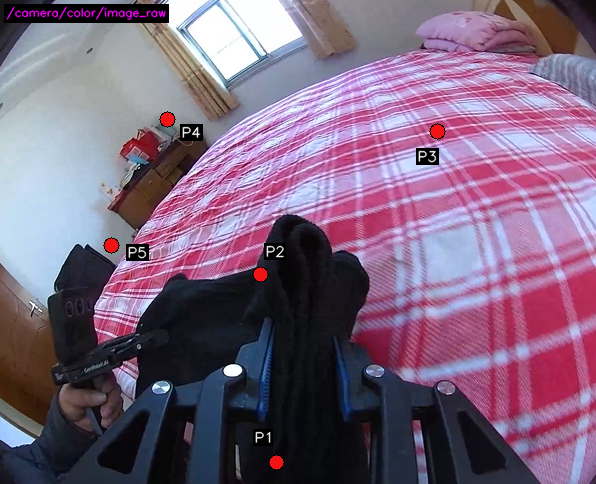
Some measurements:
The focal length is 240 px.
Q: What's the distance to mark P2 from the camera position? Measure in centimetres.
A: Roughly 10 cm
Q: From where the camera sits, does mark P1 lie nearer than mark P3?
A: Yes
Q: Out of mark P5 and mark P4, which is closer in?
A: Mark P5
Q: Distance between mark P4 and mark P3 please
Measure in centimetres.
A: Roughly 298 cm
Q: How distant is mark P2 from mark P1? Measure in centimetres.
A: Roughly 8 cm
